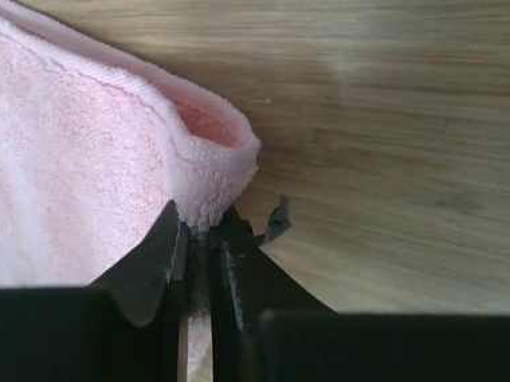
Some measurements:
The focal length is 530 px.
<question>find the forward offset of the large plain salmon-pink terry towel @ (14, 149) from the fingertips along the approach axis
(Unit: cm) Round it. Format: JSON</question>
<answer>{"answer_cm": 5}</answer>
<question>do i go right to grab the large plain salmon-pink terry towel? Format: JSON</question>
<answer>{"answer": false}</answer>
